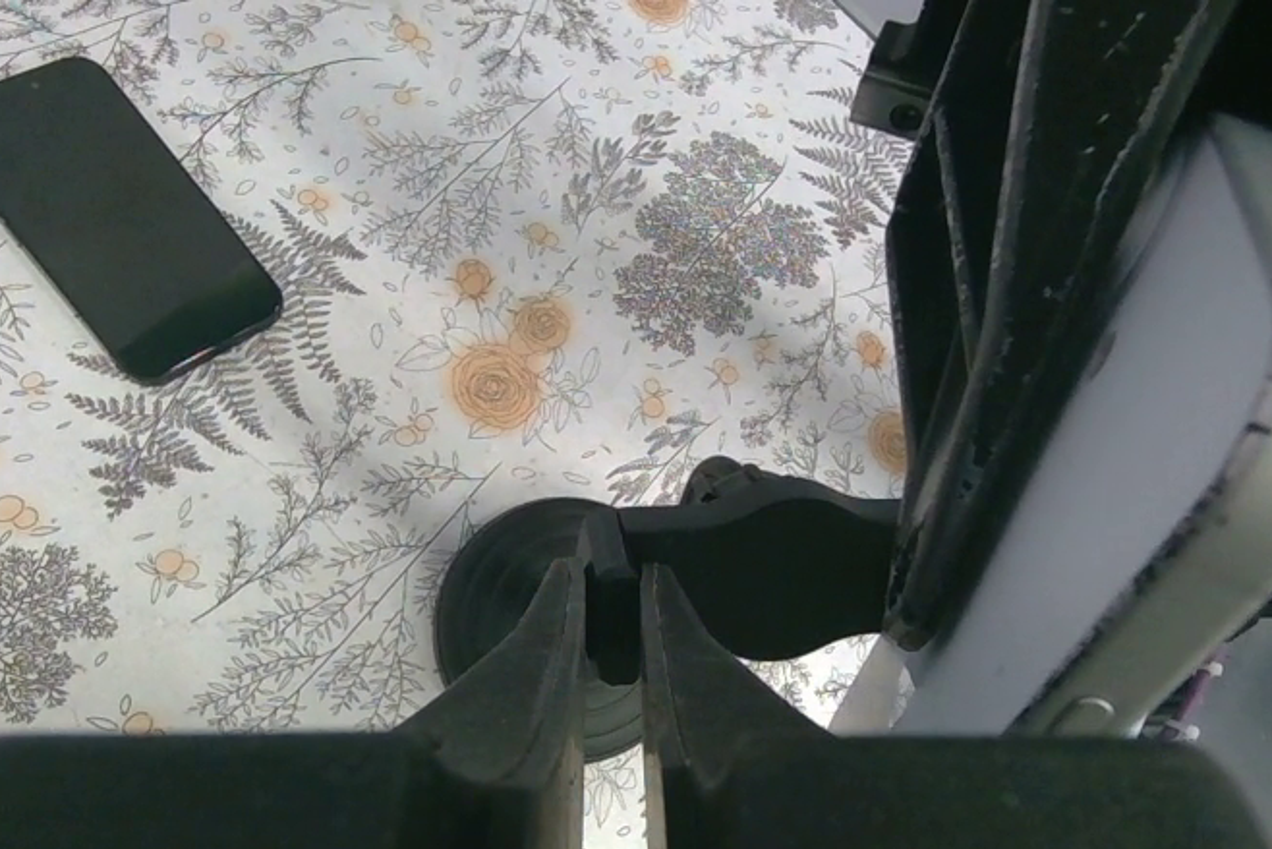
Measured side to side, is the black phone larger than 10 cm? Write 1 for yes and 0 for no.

0

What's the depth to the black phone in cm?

34.8

